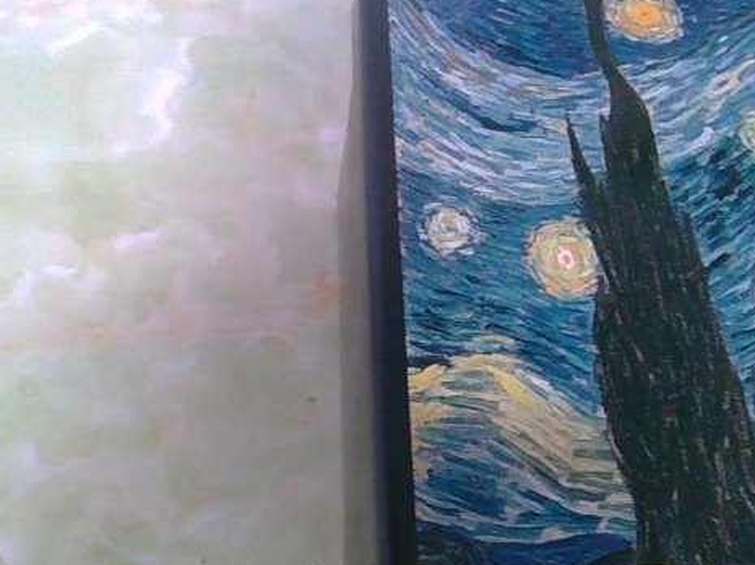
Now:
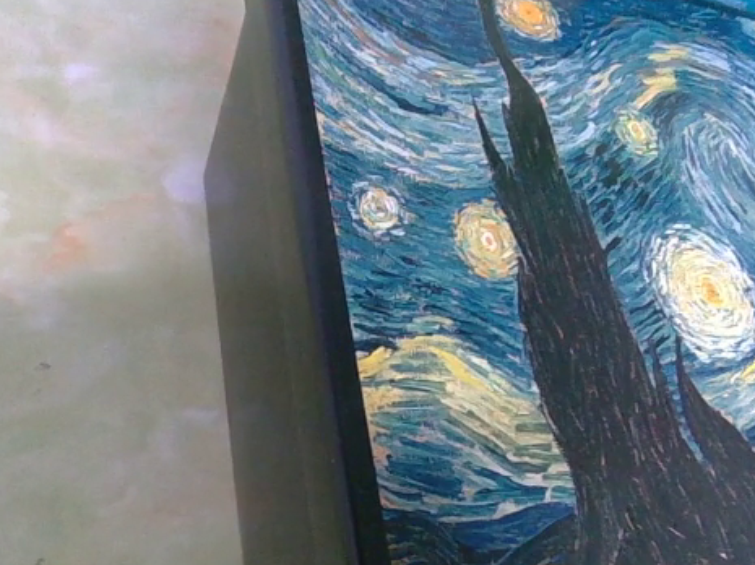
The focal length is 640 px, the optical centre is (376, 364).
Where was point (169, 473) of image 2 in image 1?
hidden
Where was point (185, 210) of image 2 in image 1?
hidden
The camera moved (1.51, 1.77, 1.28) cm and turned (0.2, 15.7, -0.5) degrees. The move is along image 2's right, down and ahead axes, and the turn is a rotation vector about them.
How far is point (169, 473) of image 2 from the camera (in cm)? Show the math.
Match in image 1: hidden, so can't triangulate
Estimated depth ≈ 16.3 cm
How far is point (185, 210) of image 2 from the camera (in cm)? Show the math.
Match in image 1: hidden, so can't triangulate
Estimated depth ≈ 18.7 cm
